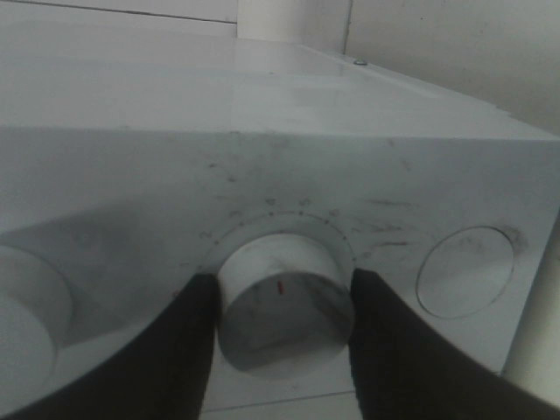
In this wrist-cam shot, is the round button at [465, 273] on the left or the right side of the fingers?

It's right for the round button at [465, 273].

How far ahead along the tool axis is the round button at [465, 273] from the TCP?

That'd be 2.1 cm.

